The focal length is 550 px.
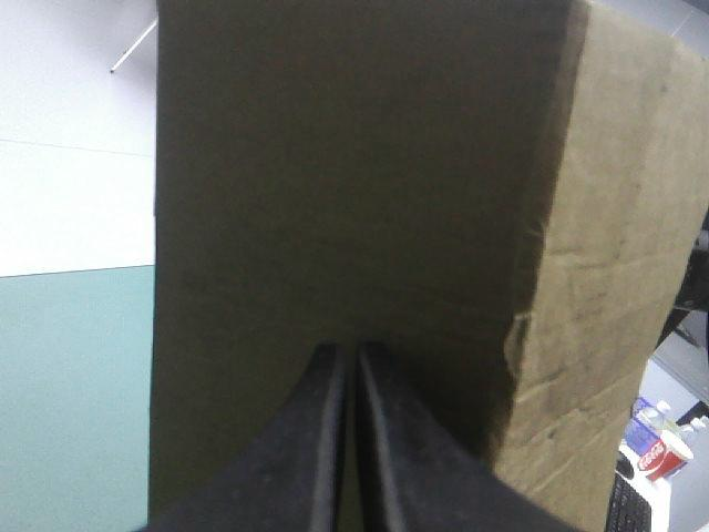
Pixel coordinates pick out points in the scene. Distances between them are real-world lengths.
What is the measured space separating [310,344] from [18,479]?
1.635ft

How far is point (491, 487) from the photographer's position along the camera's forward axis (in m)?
0.07

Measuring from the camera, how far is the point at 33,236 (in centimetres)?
196.6

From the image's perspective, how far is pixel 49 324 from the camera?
65.4 centimetres

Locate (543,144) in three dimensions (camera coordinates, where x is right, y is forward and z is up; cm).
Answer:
(3.3, 9.5, 1.6)

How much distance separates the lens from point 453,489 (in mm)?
67

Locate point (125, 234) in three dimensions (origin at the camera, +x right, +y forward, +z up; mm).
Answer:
(-925, 2268, 19)

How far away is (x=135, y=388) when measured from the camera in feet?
2.11

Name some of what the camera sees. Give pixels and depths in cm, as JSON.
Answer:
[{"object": "red cup", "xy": [664, 457], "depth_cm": 124.5}, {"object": "dark keyboard", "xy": [628, 513], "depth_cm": 101.4}]

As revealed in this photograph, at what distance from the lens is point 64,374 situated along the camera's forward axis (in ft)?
2.00

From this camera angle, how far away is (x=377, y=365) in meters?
0.10

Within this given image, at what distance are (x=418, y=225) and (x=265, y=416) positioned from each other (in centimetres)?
6.8

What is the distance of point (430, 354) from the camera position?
11.2cm

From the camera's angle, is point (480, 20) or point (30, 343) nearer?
point (480, 20)

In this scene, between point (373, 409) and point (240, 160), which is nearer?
point (373, 409)

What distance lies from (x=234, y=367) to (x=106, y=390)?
0.55 metres

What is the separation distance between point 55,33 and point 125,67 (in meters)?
0.44

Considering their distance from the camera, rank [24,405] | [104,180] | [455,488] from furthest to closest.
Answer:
[104,180]
[24,405]
[455,488]
